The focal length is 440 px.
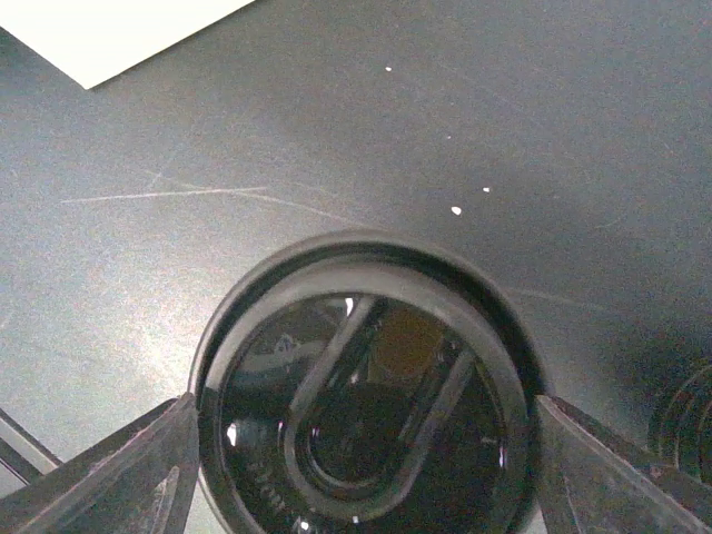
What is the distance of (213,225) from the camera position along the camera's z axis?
22.6 centimetres

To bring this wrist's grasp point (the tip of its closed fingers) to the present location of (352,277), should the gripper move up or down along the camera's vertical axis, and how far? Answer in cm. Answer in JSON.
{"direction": "up", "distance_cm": 3.1}

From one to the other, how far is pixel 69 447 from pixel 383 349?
22.2cm

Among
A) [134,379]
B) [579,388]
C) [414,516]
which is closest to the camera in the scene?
[414,516]

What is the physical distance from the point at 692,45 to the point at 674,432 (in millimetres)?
176

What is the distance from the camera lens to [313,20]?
0.226 m

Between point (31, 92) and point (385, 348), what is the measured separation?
10.57 inches

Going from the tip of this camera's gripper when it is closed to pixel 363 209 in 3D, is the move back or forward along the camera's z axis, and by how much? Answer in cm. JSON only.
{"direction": "forward", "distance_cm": 12.2}

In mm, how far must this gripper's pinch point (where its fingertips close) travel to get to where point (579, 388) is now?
149

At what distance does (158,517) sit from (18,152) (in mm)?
249

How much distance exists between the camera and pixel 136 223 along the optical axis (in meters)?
0.232

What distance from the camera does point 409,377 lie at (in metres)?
0.092

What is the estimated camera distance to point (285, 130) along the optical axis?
22.5 centimetres

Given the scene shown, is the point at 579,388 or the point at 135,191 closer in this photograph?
the point at 579,388

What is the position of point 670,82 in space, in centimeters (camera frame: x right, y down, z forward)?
(15.0, -8.7, 20.3)

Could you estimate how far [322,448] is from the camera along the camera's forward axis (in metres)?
0.093

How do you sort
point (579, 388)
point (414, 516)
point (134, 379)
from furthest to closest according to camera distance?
point (134, 379) → point (579, 388) → point (414, 516)

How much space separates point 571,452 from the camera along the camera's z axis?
0.246 feet

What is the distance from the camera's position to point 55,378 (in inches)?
9.14

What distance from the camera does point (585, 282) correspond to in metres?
0.203

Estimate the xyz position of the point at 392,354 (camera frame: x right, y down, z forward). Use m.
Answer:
(0.009, 0.018, 0.092)

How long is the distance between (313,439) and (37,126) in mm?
254

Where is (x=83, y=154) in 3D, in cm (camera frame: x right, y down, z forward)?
(-14.8, -6.3, 23.8)

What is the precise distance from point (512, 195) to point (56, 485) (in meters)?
0.201

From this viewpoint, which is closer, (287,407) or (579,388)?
(287,407)

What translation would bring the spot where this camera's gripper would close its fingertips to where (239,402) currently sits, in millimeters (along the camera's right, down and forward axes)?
(-27, -4, 0)

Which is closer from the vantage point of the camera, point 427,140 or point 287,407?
point 287,407
